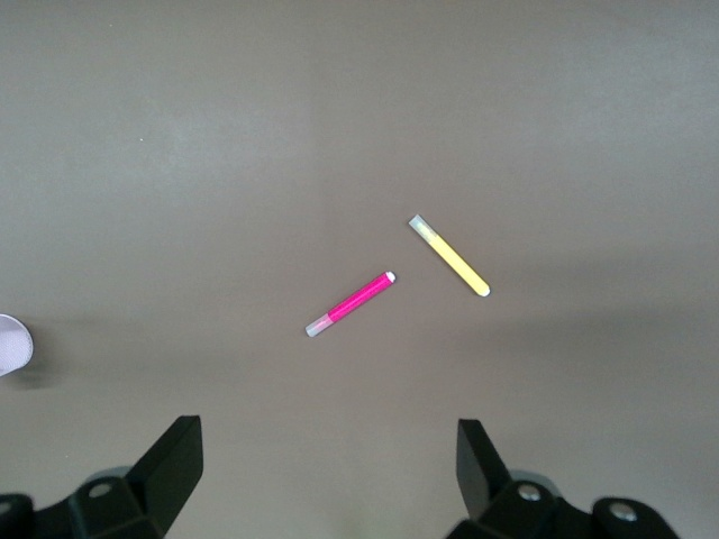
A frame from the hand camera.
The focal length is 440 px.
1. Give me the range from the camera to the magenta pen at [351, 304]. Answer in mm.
556mm
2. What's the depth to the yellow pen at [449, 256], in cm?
53.3cm
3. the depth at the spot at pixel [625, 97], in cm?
49.4cm
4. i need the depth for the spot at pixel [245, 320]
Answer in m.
0.574m
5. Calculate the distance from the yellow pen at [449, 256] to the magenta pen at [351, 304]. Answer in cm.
13.8cm
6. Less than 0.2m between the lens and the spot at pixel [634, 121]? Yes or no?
no
